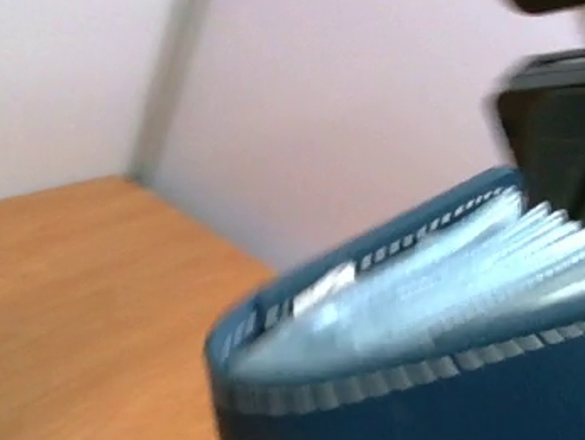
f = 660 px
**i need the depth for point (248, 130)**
85.8cm

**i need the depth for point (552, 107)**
16.6cm

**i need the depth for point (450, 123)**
74.0cm

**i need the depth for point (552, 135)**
16.1cm

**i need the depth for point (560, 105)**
16.4cm

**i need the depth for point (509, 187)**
11.2cm

